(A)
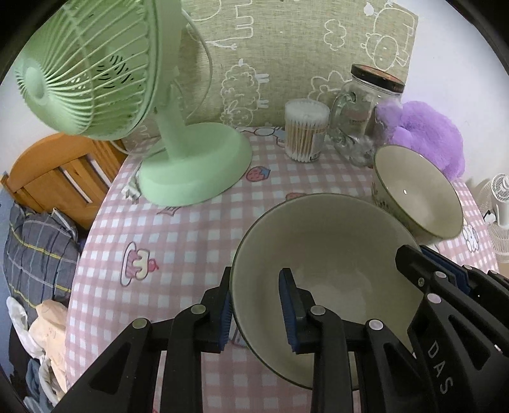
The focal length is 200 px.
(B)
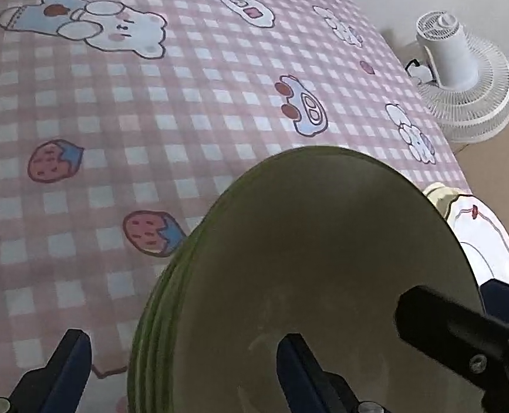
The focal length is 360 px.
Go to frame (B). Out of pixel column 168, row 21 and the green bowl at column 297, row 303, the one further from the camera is pixel column 168, row 21.
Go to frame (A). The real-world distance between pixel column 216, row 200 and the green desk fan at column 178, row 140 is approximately 3.8 in.
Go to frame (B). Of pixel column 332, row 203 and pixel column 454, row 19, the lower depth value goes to pixel column 332, row 203.
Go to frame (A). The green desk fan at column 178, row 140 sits 8.7 in from the camera.
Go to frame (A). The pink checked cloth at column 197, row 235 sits 7.9 in from the camera.
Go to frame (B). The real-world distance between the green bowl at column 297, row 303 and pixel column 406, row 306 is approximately 1.6 in.
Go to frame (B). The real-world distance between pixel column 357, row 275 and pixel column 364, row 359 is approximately 1.4 in.
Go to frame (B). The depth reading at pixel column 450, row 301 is 3.7 in.
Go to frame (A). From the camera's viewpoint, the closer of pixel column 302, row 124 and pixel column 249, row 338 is pixel column 249, row 338.
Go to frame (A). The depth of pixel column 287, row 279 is 3.9 in.
